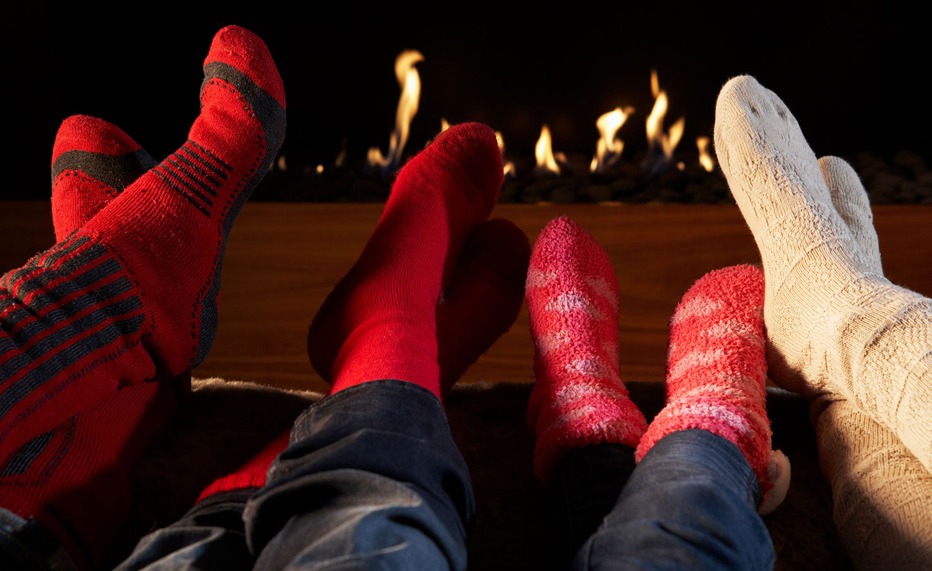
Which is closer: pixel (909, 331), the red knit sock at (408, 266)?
pixel (909, 331)

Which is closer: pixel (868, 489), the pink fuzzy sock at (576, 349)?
pixel (868, 489)

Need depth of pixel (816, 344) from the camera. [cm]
58.5 centimeters

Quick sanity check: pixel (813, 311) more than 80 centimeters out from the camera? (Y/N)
N

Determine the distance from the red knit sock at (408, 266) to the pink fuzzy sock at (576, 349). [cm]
14.4 centimeters

